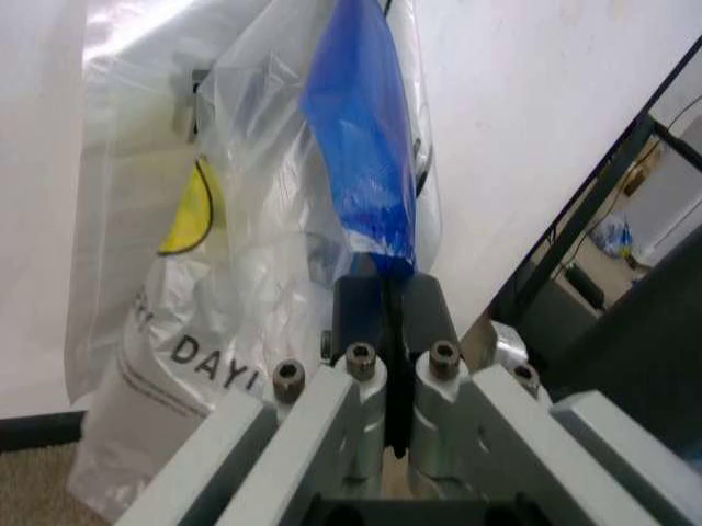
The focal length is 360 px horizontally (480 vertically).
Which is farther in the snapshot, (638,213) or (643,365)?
(638,213)

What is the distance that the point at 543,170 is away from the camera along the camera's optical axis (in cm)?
52.3

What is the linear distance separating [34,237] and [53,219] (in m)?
0.02

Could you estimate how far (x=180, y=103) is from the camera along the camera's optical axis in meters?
0.23

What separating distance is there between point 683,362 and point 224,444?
30.27 inches

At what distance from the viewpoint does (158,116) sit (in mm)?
225

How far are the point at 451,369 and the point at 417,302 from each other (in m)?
0.02

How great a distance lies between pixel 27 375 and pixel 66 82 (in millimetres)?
283

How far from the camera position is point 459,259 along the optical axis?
579 millimetres

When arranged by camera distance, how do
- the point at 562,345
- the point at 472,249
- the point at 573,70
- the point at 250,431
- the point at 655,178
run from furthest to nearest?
the point at 655,178, the point at 562,345, the point at 472,249, the point at 573,70, the point at 250,431

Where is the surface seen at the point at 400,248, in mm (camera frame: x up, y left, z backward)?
(4, -16, -109)

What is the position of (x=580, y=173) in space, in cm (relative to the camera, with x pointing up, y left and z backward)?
(11.1, -36.9, -56.4)

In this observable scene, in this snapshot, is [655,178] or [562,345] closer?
[562,345]

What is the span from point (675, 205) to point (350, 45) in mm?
2812

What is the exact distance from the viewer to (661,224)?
7.045ft

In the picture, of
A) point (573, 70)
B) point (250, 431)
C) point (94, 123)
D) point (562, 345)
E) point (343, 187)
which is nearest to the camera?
point (250, 431)

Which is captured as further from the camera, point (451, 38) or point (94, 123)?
point (451, 38)

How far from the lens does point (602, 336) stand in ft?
2.25

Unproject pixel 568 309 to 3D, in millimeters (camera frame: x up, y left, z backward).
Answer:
(-118, -797, -1286)

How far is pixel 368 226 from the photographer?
10.0cm

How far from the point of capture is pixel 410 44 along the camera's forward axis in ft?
0.95

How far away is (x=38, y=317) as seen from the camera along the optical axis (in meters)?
0.36

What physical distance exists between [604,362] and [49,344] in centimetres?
85.2
